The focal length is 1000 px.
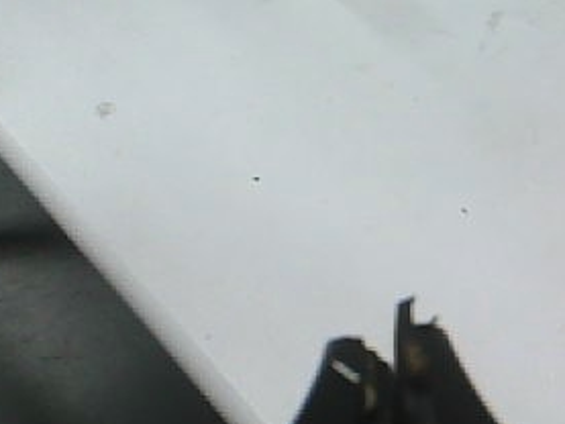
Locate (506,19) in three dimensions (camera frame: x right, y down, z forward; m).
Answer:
(0.129, -0.111, 0.565)

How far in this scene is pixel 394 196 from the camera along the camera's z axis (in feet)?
1.647

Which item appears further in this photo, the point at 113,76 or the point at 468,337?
the point at 113,76

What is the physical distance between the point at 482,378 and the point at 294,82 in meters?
0.194

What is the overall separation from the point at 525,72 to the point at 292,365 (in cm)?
21.3

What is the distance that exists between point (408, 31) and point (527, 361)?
8.22 inches

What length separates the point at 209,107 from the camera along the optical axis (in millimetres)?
539

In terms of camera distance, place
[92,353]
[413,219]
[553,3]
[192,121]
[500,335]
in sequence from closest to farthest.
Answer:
1. [500,335]
2. [413,219]
3. [192,121]
4. [553,3]
5. [92,353]

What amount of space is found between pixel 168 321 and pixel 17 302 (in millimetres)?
918

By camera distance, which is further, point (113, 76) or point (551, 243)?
point (113, 76)

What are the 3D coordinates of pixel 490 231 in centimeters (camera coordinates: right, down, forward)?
(10.2, 1.0, 48.8)

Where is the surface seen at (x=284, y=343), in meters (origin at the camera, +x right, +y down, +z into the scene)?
(0.001, 0.059, 0.461)

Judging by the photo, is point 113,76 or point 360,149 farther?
point 113,76

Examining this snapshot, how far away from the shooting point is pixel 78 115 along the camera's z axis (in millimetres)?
540

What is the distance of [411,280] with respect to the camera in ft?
1.559

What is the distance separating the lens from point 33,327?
4.330 ft

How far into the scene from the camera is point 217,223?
19.62 inches

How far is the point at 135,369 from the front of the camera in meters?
1.279

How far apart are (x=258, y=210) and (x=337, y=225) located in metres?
0.040

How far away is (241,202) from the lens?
50.4 cm

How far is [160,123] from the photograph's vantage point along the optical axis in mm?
534

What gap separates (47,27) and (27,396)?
785mm

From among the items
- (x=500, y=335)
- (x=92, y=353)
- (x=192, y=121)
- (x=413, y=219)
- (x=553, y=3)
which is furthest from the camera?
(x=92, y=353)
